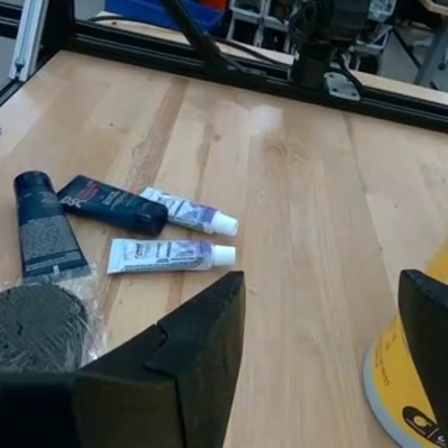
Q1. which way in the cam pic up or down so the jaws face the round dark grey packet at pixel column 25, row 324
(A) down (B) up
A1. (A)

